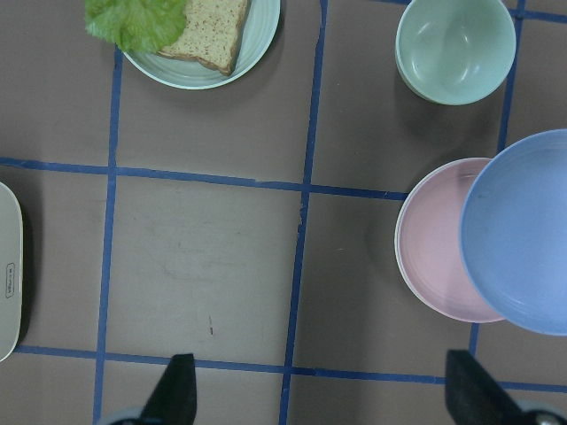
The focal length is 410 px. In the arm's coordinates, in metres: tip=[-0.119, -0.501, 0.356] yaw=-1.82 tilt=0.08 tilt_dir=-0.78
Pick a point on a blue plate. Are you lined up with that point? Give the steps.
Blue plate: pixel (515, 208)
Going straight down, the gripper lands at: (286, 247)
Offset right in the picture ≈ 0.248 m
Offset up in the picture ≈ 0.047 m
Picture right, in the arm's axes = (cos(yaw), sin(yaw)) = (cos(-1.82), sin(-1.82)) = (-0.247, -0.969)
Picture up, in the arm's axes = (-sin(yaw), cos(yaw)) = (0.969, -0.247)
Move = offset right × picture right + offset up × picture up = 0.248 × (-0.247, -0.969) + 0.047 × (0.969, -0.247) = (-0.016, -0.252) m
New position = tip + move = (-0.119, -0.501) + (-0.016, -0.252) = (-0.135, -0.753) m
Length of the move = √((-0.016)² + (-0.252)²) = 0.253 m
Lined up (within 0.02 m)? 0.253 ≥ 0.02, so no
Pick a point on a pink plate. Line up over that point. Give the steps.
Pink plate: pixel (428, 254)
Going straight down, the gripper lands at: (286, 247)
Offset right in the picture ≈ 0.180 m
Offset up in the picture ≈ -0.012 m
Picture right, in the arm's axes = (cos(yaw), sin(yaw)) = (cos(-1.82), sin(-1.82)) = (-0.247, -0.969)
Picture up, in the arm's axes = (-sin(yaw), cos(yaw)) = (0.969, -0.247)
Move = offset right × picture right + offset up × picture up = 0.180 × (-0.247, -0.969) + (-0.012) × (0.969, -0.247) = (-0.056, -0.171) m
New position = tip + move = (-0.119, -0.501) + (-0.056, -0.171) = (-0.175, -0.672) m
Length of the move = √((-0.056)² + (-0.171)²) = 0.180 m
Lined up before moving (within 0.02 m)? 0.180 ≥ 0.02, so no
